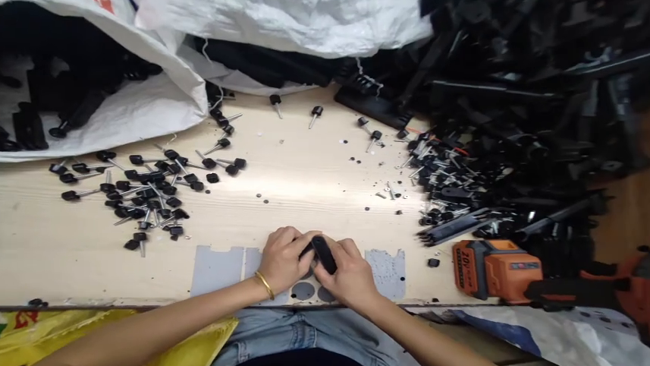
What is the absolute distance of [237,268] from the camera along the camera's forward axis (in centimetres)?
31.0

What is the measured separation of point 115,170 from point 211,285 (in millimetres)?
254

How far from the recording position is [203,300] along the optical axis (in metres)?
0.240

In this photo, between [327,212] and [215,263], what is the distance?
19.4cm

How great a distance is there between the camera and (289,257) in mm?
278

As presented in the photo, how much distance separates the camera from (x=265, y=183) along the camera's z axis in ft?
1.196

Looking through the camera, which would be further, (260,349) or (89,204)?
(89,204)

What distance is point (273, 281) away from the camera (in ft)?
0.880

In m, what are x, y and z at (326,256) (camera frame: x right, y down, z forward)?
(0.002, 0.131, 0.306)

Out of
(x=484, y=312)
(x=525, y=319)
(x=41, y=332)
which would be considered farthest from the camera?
(x=484, y=312)

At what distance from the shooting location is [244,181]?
0.359 m

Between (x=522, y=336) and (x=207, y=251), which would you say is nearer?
(x=207, y=251)

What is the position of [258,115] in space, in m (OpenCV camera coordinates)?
(-0.106, -0.134, 0.400)

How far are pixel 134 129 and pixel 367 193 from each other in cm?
34.8

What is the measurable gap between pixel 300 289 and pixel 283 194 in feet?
0.630

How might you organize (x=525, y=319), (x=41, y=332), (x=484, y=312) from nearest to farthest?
(x=41, y=332), (x=525, y=319), (x=484, y=312)

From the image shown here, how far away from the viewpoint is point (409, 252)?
371 millimetres

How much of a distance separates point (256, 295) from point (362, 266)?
142 millimetres

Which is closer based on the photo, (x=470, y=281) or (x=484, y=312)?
(x=470, y=281)

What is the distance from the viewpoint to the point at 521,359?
55.6 cm

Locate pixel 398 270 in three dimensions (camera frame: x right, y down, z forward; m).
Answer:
(0.116, 0.180, 0.354)

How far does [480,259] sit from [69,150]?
599 millimetres

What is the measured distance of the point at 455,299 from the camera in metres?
0.357
